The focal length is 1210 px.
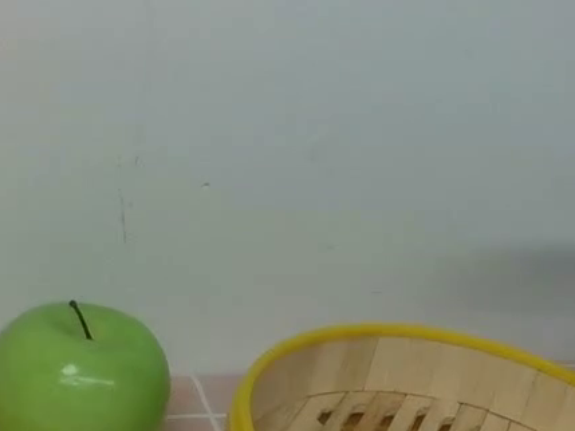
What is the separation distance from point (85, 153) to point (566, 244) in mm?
304

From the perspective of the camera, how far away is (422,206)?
669mm

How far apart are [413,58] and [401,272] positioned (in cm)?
12.7

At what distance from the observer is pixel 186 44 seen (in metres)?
0.574

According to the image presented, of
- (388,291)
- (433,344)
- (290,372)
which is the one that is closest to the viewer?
(290,372)

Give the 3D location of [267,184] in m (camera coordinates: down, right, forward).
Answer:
(-0.016, -0.010, 0.623)

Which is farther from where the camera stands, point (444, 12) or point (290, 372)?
point (444, 12)

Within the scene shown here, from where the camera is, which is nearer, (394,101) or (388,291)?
(394,101)

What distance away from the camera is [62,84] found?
558mm

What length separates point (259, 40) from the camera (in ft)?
1.925

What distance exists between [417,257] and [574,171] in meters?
0.108

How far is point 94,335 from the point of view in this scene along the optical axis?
53.0 centimetres

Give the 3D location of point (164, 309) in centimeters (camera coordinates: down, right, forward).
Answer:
(4.9, -6.3, 63.1)

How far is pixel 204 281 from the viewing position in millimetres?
634

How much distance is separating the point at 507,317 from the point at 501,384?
0.394ft

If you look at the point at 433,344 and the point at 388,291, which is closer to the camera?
the point at 433,344

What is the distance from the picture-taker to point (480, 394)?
2.033 ft

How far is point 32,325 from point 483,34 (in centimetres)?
27.7

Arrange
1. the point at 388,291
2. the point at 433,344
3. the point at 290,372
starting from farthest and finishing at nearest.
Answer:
1. the point at 388,291
2. the point at 433,344
3. the point at 290,372

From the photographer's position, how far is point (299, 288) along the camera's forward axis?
0.659 meters

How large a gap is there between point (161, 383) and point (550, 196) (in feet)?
0.917

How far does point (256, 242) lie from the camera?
63.6 centimetres

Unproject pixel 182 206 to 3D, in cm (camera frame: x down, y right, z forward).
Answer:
(-0.4, -5.2, 60.9)
